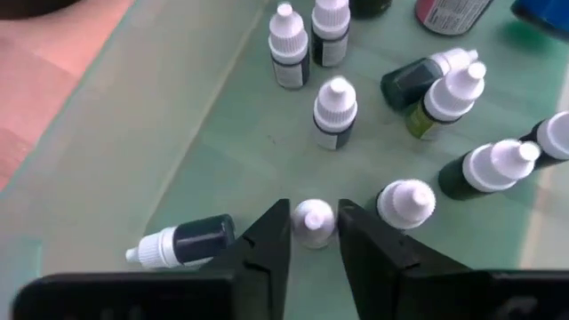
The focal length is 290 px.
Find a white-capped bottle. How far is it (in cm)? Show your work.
Pixel: (289, 36)
Opposite edges: (269, 46), (308, 44)
Apparent span = sqrt((308 - 269)^2 + (46 - 44)^2) = 39 px
Physical span: about 1.7 cm
Distance from the camera = focal length * physical span / apparent span = 290 * 1.7 / 39 = 12.6 cm
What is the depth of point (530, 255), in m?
0.129
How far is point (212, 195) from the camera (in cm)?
14.7
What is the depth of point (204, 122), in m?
0.158
